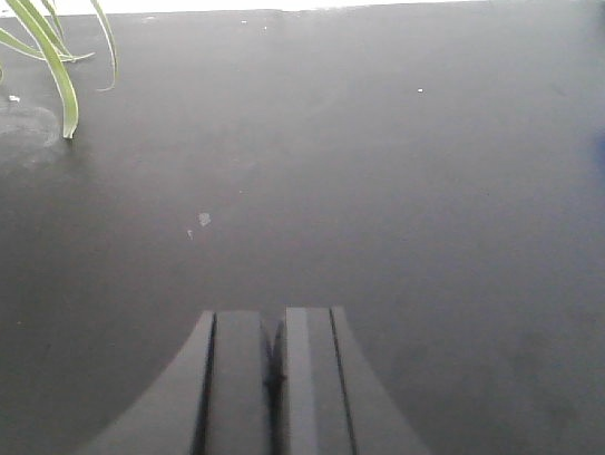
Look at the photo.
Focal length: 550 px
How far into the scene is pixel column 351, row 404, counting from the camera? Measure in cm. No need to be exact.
9 cm.
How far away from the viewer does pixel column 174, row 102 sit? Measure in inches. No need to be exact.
21 in.
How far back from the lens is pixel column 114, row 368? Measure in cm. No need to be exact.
28 cm.
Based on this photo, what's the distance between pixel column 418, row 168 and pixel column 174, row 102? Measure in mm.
246 mm.
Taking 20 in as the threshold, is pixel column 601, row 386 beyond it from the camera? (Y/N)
N.
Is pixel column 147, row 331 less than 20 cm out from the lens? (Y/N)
N.
